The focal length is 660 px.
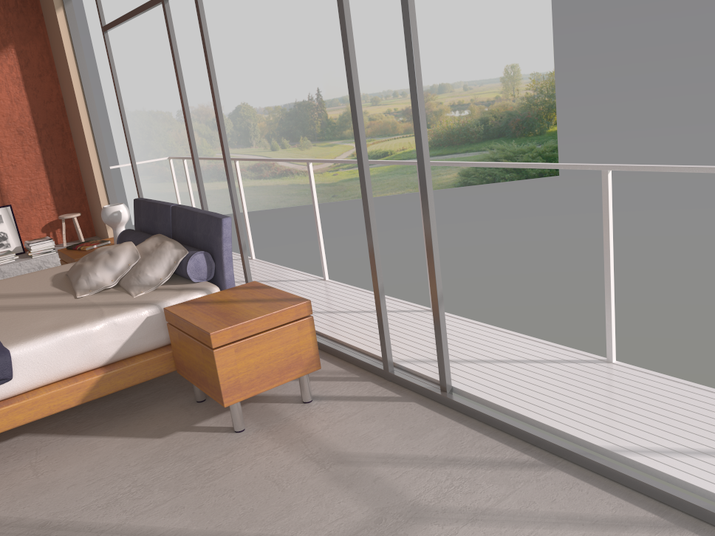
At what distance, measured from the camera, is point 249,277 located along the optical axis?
4933mm

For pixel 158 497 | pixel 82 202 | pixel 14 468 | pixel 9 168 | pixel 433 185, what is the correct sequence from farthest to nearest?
1. pixel 433 185
2. pixel 82 202
3. pixel 9 168
4. pixel 14 468
5. pixel 158 497

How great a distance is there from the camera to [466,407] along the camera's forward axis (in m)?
3.13

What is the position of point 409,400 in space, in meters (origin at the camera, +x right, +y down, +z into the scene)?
(0.27, 0.68, 3.37)

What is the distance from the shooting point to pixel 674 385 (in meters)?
3.02

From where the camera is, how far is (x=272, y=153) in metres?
24.0

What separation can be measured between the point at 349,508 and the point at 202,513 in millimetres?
605

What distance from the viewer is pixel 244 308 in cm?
337

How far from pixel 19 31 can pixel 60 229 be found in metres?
2.19

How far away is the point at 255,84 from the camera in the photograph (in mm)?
23352

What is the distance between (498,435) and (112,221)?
373cm

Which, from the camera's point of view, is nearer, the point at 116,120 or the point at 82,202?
the point at 82,202

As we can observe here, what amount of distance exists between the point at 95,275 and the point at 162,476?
164cm

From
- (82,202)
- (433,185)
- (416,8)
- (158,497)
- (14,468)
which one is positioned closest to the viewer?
(158,497)

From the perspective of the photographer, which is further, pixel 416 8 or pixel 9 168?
pixel 416 8

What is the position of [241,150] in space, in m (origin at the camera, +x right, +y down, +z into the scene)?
(-4.26, -4.29, 24.03)

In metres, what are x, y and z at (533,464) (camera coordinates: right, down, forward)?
(0.73, 0.81, 2.69)

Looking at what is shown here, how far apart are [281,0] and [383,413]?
2185 cm

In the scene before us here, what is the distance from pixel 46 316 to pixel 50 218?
4.37 metres

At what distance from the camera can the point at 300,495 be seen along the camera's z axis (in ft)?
8.84

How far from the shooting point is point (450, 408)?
3.24 meters

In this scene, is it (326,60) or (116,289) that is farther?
(326,60)

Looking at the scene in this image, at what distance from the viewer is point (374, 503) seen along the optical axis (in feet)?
8.45
